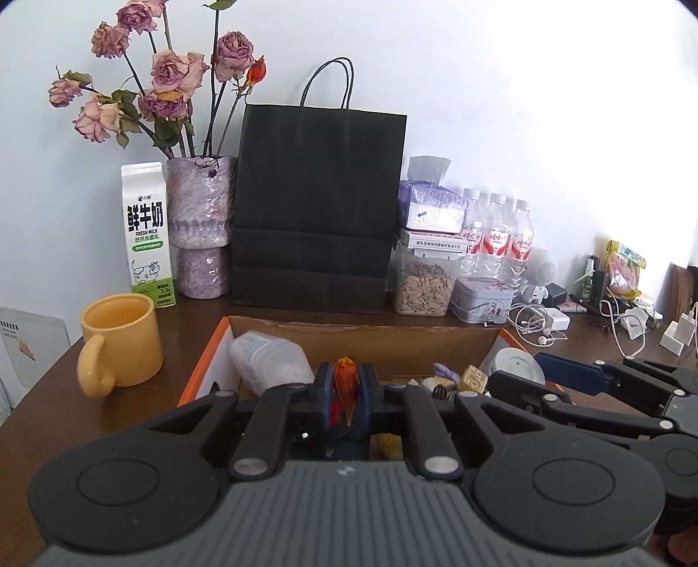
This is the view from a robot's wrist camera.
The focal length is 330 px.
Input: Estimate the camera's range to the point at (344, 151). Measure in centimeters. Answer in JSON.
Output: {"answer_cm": 45.4}
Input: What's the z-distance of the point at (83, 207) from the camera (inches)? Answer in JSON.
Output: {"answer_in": 20.9}
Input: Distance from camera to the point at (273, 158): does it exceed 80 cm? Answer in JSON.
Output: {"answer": false}
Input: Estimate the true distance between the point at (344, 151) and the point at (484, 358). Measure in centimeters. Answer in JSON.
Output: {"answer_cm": 35.0}
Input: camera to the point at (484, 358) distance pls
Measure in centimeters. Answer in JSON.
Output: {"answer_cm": 38.0}
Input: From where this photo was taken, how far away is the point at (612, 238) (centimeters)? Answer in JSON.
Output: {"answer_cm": 64.1}
